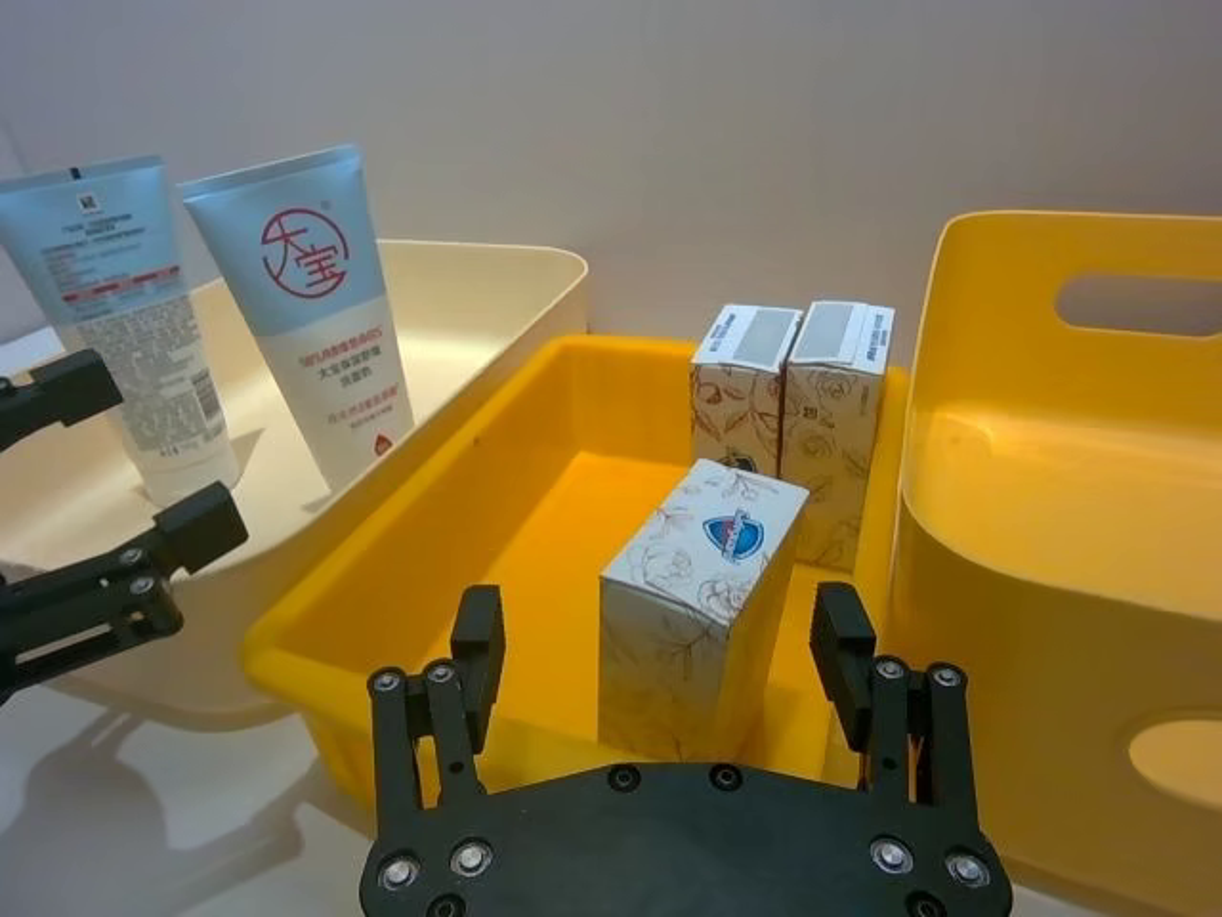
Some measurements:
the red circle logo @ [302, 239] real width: 3 cm.
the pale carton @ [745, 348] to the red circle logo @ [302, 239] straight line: 19 cm.
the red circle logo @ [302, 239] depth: 32 cm.
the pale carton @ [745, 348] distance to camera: 30 cm.
